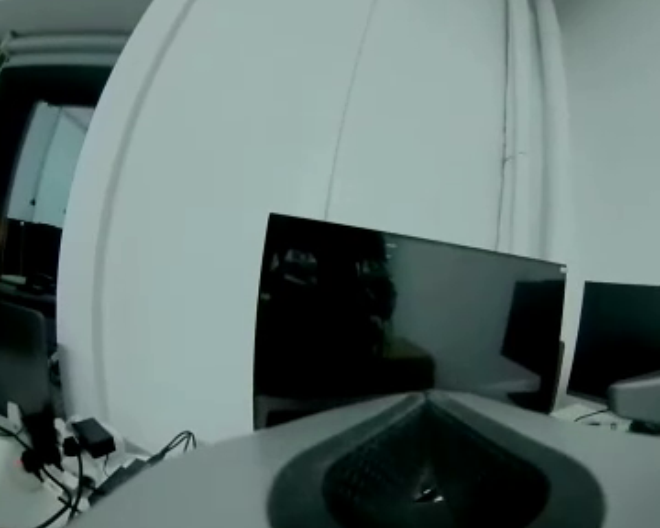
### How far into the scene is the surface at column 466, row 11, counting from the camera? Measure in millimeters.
Around 691 mm.

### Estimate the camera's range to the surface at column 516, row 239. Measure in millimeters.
Around 631 mm.

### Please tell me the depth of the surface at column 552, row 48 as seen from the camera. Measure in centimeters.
Around 69.2 cm.

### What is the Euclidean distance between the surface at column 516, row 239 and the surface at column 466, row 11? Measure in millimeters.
Around 851 mm.

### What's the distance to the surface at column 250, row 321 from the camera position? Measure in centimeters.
Around 60.4 cm.

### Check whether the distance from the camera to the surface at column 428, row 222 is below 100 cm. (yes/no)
Yes.

